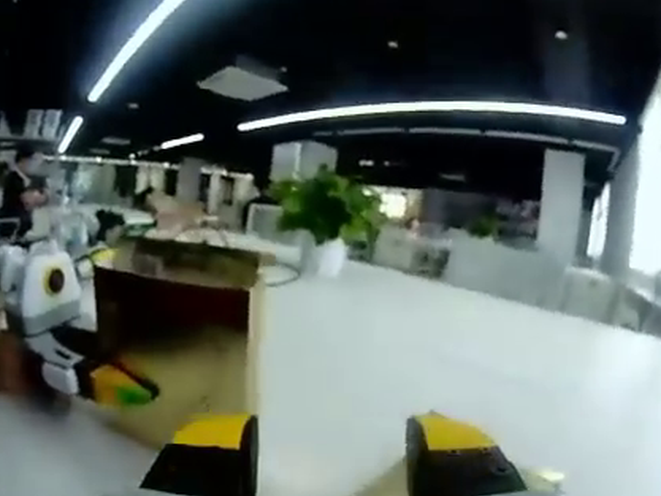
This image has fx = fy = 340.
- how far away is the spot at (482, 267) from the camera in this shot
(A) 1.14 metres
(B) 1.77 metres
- (A) 1.14 metres
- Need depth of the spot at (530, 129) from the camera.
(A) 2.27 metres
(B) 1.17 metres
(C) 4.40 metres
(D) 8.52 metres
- (C) 4.40 metres
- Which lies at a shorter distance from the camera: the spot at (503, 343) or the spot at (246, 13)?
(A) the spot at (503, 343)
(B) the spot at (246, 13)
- (A) the spot at (503, 343)
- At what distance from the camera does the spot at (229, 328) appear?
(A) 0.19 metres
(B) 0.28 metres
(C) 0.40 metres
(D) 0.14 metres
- (A) 0.19 metres
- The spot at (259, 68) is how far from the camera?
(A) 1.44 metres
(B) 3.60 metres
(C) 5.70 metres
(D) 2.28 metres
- (B) 3.60 metres
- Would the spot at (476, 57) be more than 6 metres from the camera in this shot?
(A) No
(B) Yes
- (A) No
